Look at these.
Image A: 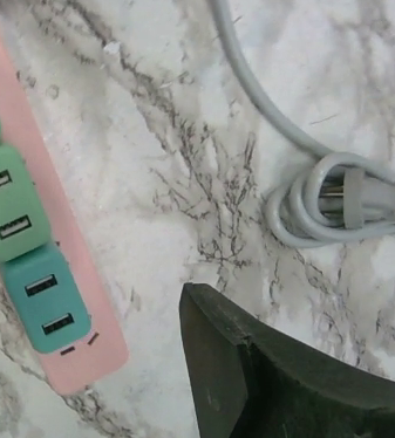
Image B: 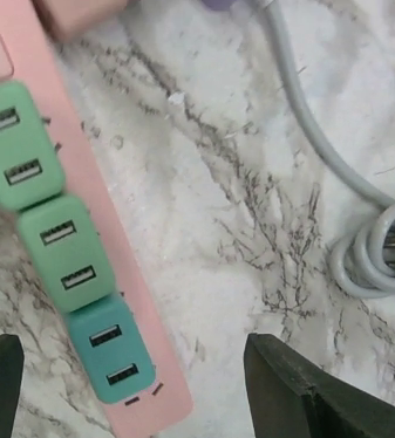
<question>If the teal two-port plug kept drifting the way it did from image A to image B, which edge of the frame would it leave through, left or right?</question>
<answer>right</answer>
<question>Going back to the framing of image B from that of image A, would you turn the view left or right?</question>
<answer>left</answer>
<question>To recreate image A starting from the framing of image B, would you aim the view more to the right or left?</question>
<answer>right</answer>
